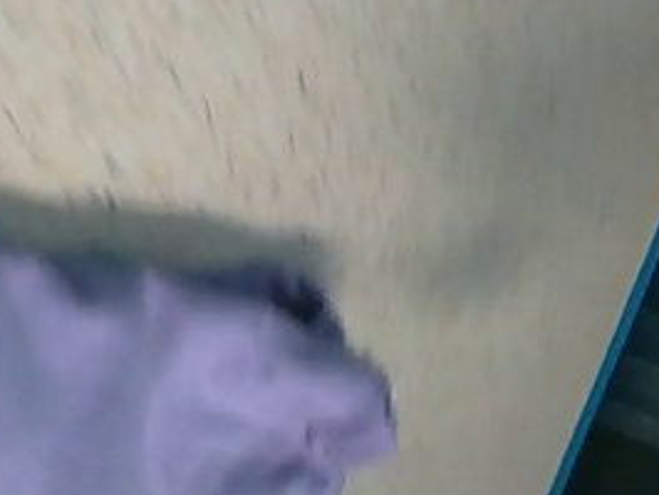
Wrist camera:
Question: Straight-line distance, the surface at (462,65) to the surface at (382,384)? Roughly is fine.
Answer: Around 13 cm.

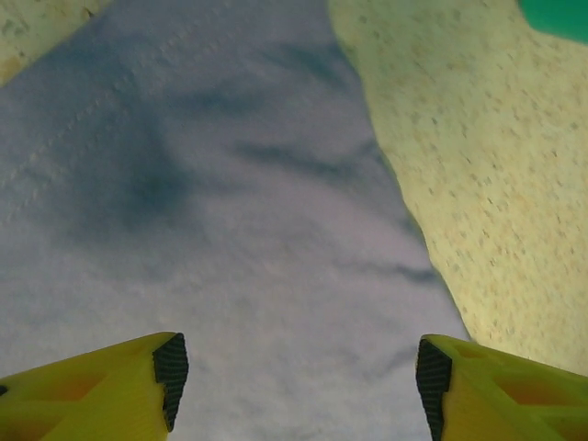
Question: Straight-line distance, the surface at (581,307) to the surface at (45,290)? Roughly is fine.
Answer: Around 35 cm.

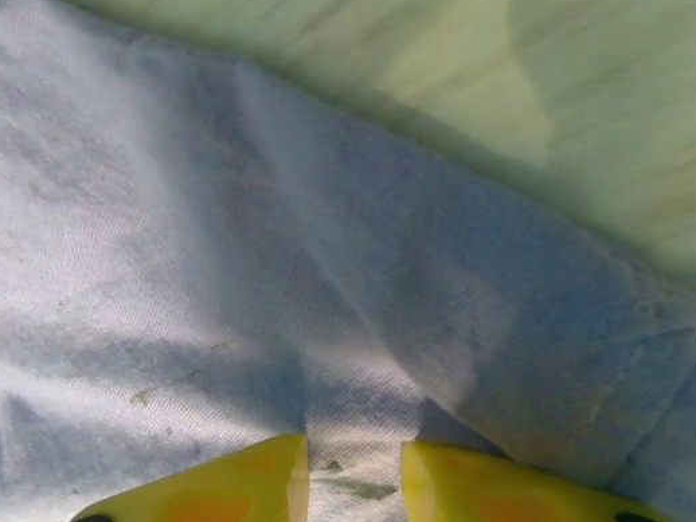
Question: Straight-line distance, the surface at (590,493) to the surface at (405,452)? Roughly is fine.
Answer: Around 3 cm.

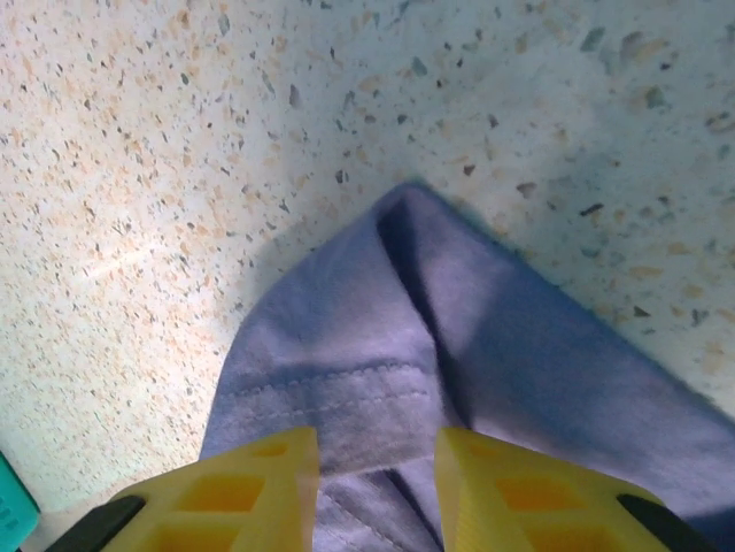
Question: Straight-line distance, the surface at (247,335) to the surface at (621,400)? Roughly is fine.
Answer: Around 8 cm.

